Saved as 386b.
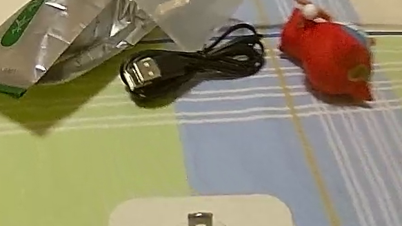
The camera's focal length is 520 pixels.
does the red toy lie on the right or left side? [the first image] right
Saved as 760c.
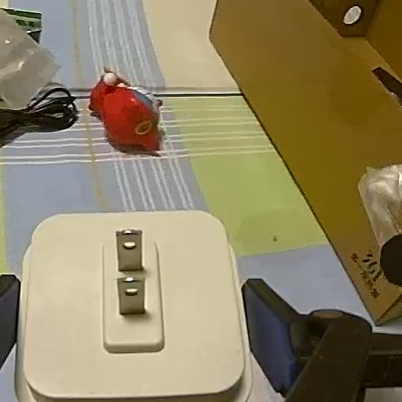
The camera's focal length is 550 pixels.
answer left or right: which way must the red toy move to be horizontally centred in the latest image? right
